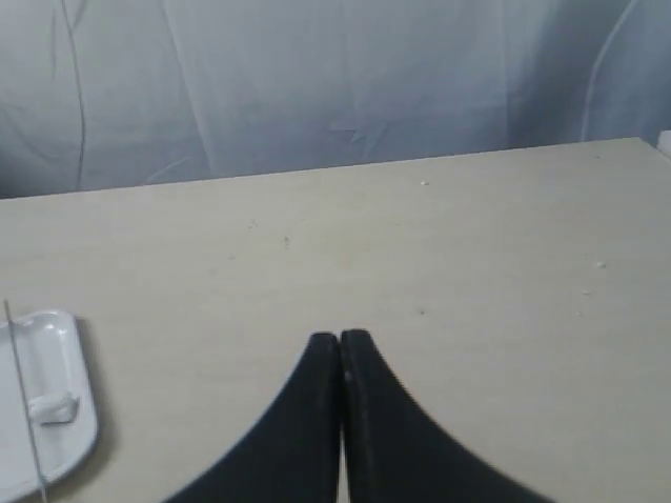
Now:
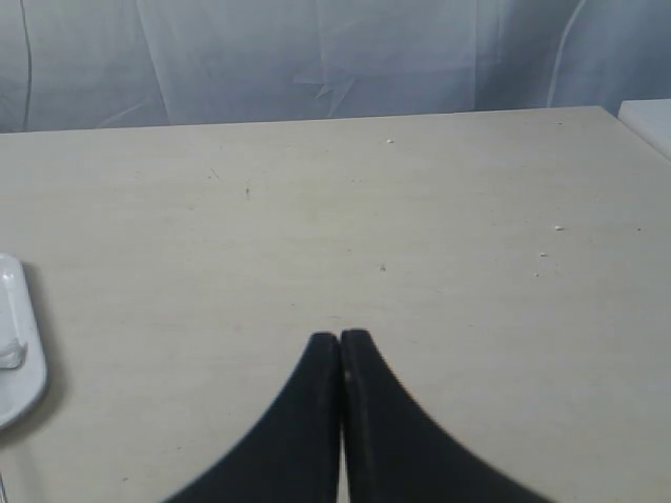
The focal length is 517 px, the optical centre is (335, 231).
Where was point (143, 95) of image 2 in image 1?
[186, 150]
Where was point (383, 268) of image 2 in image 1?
[420, 313]
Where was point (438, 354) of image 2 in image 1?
[478, 402]
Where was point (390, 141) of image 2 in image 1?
[423, 183]
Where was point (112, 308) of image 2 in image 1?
[158, 360]
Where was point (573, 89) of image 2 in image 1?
[609, 122]
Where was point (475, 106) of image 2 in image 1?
[508, 144]
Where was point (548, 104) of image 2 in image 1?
[582, 138]
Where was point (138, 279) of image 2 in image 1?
[182, 330]
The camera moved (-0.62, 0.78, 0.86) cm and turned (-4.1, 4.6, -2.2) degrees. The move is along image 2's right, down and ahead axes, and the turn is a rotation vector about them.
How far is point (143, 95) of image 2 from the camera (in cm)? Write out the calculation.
Match in image 1: (186, 150)
Lens distortion: small
Corrected for the turn = (186, 150) rotated by (4.1, -4.6, 2.2) degrees = (141, 102)
Parallax in y = 102 - 95 = 7 px, too small to triangulate
Depth by eye ≈ 80.7 cm
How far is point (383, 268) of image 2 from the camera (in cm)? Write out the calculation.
Match in image 1: (420, 313)
Lens distortion: small
Corrected for the turn = (420, 313) rotated by (4.1, -4.6, 2.2) degrees = (375, 277)
Parallax in y = 277 - 268 = 9 px, too small to triangulate
Depth by eye ≈ 41.9 cm
